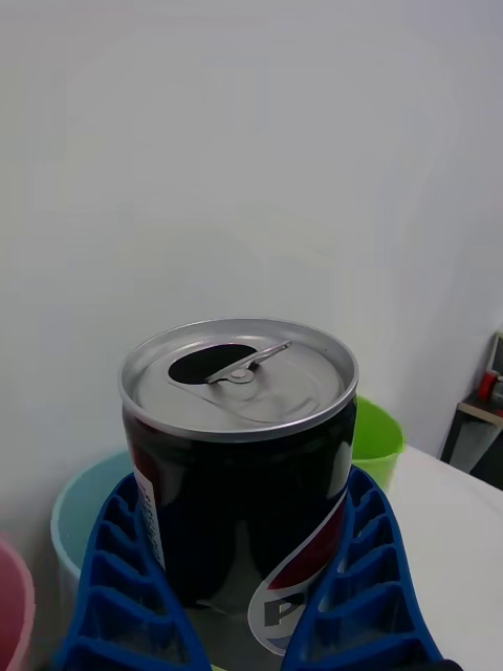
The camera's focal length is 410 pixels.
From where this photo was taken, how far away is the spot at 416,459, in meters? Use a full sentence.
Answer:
In camera coordinates, the spot at 416,459 has a depth of 0.832 metres.
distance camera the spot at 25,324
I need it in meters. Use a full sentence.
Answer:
Looking through the camera, the spot at 25,324 is about 0.289 metres away.
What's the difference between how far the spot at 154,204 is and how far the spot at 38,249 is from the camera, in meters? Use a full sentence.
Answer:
Depth-wise, the spot at 154,204 exceeds the spot at 38,249 by 0.052 metres.
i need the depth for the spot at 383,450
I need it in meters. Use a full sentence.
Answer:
Seen from the camera, the spot at 383,450 lies at a depth of 0.488 metres.
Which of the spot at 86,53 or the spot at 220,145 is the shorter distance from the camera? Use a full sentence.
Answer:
Between the spot at 86,53 and the spot at 220,145, the lens is nearest to the spot at 86,53.
